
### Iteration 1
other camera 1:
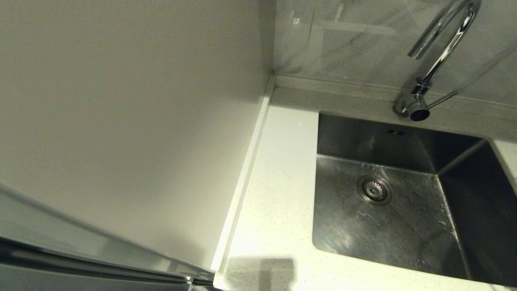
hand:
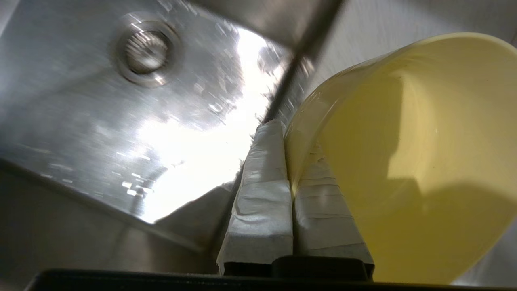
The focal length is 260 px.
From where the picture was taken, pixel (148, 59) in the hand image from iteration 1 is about 45.3 cm away.

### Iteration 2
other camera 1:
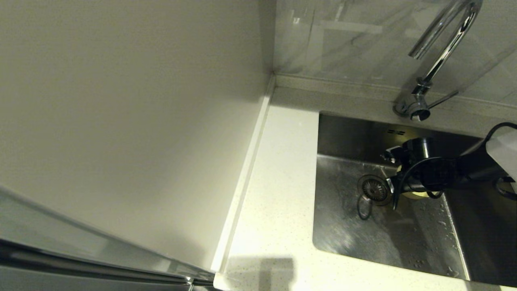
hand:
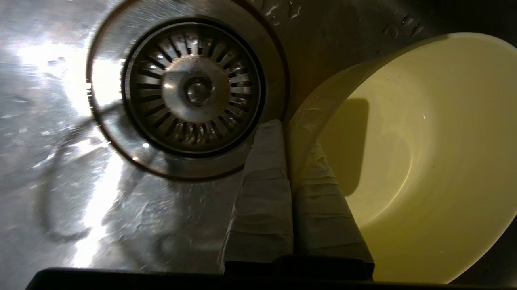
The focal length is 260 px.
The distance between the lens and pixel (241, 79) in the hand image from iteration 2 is 17.5 cm.
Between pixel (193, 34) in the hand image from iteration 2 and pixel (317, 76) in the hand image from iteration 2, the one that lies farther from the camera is pixel (317, 76) in the hand image from iteration 2.
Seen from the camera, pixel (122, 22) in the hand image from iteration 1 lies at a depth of 45.2 cm.
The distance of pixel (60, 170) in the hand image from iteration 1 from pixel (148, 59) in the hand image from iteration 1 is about 24.6 cm.
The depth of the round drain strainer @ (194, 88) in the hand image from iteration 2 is 17.0 cm.
